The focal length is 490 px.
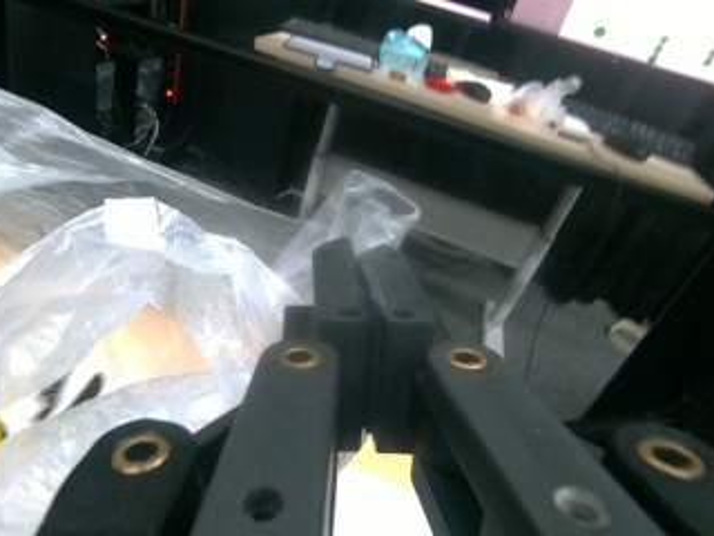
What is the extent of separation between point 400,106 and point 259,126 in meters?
0.883

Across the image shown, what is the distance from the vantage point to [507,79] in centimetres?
135.4

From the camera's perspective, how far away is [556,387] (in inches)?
62.06

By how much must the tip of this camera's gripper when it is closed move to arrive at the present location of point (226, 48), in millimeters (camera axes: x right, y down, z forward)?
(-254, -434, 809)

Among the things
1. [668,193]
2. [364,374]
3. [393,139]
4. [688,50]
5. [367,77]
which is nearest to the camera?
[364,374]

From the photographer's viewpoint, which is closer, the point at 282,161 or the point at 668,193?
the point at 668,193

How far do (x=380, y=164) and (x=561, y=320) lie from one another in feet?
2.996

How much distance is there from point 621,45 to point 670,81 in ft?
0.495

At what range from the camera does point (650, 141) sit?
45.16 inches

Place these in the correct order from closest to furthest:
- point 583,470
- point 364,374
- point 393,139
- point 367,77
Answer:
point 583,470 < point 364,374 < point 367,77 < point 393,139

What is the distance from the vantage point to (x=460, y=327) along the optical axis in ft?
5.502

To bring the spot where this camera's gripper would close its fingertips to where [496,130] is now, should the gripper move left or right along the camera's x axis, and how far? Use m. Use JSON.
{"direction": "right", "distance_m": 0.266}

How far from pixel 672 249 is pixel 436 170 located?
884 millimetres

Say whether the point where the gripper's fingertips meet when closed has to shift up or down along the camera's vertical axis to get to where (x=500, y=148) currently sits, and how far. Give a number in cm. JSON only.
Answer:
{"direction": "up", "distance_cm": 23.1}

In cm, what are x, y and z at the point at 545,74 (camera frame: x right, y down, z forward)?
(49.2, -50.8, 131.5)

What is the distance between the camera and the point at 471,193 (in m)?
1.616

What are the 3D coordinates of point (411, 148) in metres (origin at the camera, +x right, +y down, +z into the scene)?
(0.169, -0.379, 1.559)

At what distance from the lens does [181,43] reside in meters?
0.919

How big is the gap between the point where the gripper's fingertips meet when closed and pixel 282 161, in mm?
1592

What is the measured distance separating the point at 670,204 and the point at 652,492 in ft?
3.269

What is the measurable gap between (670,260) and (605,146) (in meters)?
0.931

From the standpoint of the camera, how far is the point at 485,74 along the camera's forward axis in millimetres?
1331

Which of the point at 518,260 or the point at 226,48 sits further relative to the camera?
the point at 518,260

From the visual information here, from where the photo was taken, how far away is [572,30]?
1.230 metres

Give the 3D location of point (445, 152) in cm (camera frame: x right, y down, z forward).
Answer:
(27.5, -36.4, 156.6)

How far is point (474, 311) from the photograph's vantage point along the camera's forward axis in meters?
1.767

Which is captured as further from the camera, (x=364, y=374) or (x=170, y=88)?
(x=170, y=88)
